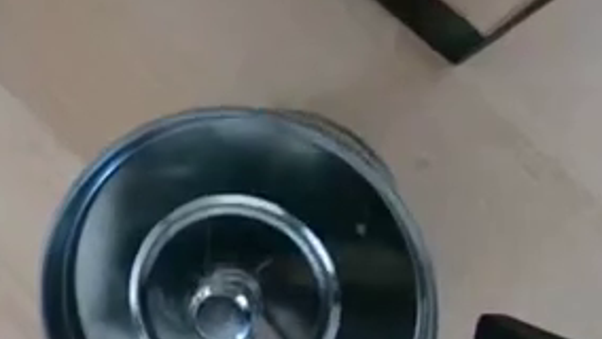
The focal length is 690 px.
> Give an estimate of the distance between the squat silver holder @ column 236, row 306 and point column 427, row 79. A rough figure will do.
roughly 11 centimeters
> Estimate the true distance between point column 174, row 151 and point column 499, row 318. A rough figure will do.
Best guess: 6 centimeters.
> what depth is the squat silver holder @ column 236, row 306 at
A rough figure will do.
About 13 centimeters from the camera.
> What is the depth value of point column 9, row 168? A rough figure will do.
Its depth is about 22 centimeters.
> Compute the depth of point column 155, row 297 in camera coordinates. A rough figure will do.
Roughly 13 centimeters.
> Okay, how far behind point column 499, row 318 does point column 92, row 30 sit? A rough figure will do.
Around 11 centimeters deeper.
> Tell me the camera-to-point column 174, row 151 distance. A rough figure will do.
It's 13 centimeters away.
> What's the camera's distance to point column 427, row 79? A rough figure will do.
It's 21 centimeters away.
